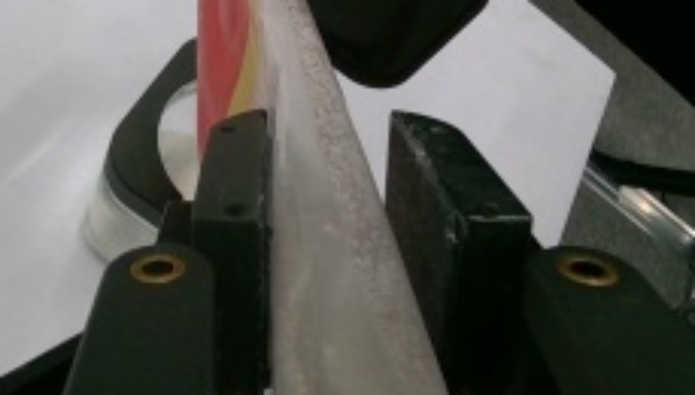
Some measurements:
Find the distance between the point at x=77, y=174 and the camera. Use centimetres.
27.7 cm.
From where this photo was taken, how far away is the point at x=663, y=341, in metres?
0.069 m.
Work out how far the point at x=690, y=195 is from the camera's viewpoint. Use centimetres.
137.4 cm.
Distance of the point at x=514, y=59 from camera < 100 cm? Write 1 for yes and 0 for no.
1
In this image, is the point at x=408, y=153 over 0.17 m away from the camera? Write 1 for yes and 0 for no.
0
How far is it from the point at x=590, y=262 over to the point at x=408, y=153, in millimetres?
32 mm.
